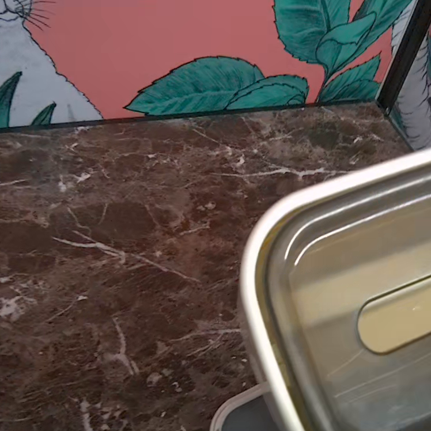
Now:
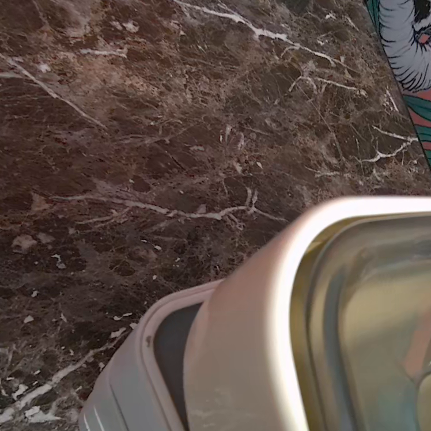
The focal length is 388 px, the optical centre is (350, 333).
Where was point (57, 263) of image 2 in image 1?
[176, 388]
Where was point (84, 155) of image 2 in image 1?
[187, 305]
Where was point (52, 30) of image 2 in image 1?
[161, 227]
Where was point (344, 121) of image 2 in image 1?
hidden
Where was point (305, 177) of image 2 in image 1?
hidden
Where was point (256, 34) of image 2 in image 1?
[300, 176]
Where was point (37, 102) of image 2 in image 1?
[156, 278]
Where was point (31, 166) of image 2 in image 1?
[155, 323]
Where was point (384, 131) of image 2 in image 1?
hidden
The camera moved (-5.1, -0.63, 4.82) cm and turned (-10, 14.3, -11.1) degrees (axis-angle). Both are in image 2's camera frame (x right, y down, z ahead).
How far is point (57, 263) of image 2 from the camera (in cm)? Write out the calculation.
Match in image 1: (176, 388)
Lens distortion: small, but non-square pixels can throw off triangulation
Depth by eye ≈ 31.9 cm
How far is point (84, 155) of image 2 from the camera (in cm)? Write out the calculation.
Match in image 1: (187, 305)
Lens distortion: small, but non-square pixels can throw off triangulation
Depth by eye ≈ 35.0 cm
